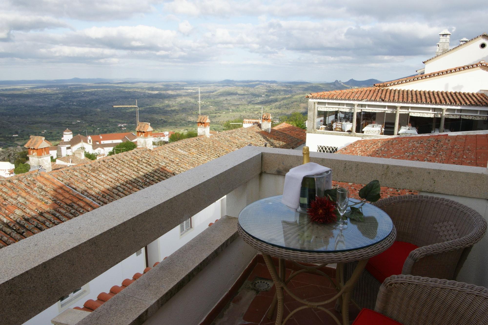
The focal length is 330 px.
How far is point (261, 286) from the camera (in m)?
2.643
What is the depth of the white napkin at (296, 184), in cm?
196.8
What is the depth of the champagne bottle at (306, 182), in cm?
197.3
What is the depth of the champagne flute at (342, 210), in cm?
185.0
